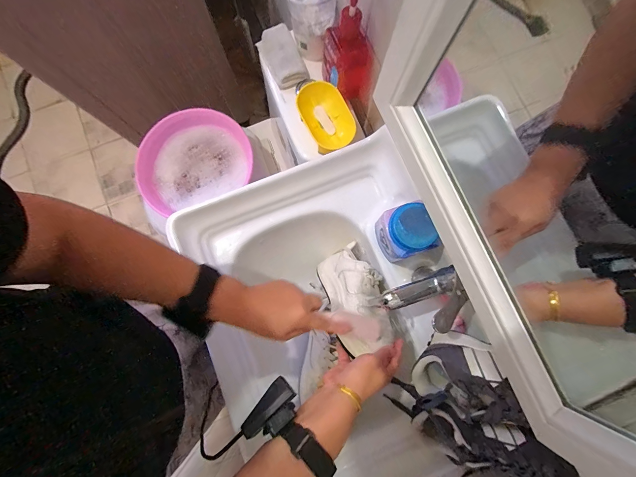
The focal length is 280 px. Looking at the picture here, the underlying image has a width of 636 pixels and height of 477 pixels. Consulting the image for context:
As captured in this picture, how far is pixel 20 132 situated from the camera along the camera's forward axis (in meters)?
1.626

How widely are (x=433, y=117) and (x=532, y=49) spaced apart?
5.459 feet

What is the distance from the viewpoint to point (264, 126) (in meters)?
1.018

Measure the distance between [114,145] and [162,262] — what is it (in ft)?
5.149

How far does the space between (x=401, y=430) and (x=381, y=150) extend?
529 mm

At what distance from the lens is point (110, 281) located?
13.23 inches

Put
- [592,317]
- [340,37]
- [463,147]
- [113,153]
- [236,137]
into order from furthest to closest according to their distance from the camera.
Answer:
1. [113,153]
2. [236,137]
3. [463,147]
4. [340,37]
5. [592,317]

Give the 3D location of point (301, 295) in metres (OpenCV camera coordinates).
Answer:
(-0.023, 0.078, 0.383)

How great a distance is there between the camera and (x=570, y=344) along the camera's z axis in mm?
574

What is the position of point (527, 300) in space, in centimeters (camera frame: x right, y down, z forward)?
(29.8, 8.8, 39.8)

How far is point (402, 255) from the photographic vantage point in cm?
46.0

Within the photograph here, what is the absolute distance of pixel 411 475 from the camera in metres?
0.476

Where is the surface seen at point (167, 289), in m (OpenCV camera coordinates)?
(-0.196, 0.067, 0.365)

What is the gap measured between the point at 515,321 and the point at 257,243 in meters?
0.473

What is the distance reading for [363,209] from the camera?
586mm

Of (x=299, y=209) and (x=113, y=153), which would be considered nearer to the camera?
(x=299, y=209)

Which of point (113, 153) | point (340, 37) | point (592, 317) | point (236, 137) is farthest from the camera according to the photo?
point (113, 153)

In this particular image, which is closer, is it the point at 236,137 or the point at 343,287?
the point at 343,287

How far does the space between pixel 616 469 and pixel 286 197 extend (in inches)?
20.71

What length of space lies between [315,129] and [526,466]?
2.137ft

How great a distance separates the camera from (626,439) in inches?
6.50

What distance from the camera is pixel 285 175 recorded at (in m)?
0.562
